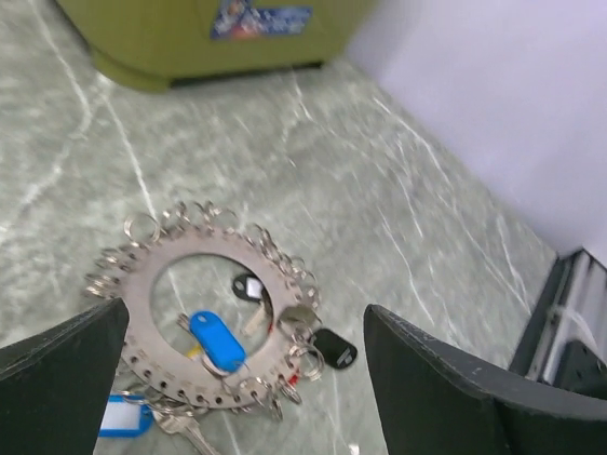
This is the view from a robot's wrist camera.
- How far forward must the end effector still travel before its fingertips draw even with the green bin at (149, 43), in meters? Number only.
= 0.266
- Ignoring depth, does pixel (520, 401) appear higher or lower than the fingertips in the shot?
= lower
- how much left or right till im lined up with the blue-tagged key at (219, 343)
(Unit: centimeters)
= left 2.0
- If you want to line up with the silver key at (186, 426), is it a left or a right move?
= left
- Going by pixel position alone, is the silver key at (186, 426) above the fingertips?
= no
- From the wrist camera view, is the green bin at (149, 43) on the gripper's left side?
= yes
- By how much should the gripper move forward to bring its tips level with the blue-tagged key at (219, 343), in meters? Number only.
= 0.049
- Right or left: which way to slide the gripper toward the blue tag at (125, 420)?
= left
